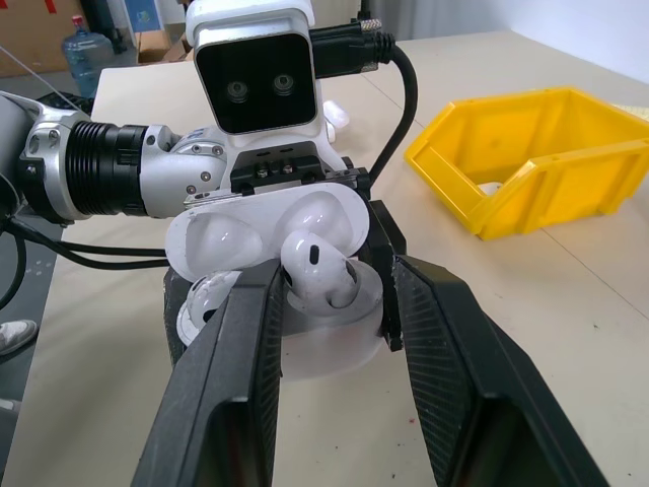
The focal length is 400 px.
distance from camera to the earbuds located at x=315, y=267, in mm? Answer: 99 millimetres
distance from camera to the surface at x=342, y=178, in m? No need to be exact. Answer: 0.16 metres
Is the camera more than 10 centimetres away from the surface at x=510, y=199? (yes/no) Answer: Yes
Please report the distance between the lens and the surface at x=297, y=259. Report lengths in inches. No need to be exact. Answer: 4 inches
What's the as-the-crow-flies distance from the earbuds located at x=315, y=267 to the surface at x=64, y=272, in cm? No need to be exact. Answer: 31 centimetres
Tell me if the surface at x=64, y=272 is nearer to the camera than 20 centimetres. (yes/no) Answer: No
